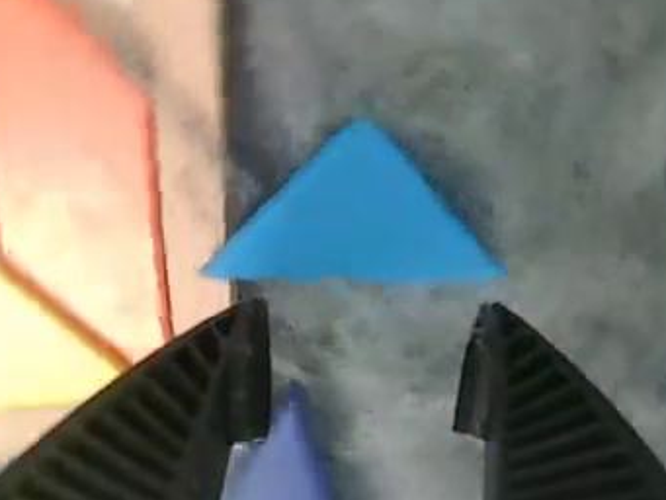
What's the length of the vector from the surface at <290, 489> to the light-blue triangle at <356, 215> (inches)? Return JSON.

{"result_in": 1.9}

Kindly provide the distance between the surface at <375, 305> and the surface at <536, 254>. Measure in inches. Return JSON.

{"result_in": 1.1}

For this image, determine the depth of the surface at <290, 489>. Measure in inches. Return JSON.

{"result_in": 5.9}

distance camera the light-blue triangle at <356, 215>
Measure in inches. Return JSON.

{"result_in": 5.4}

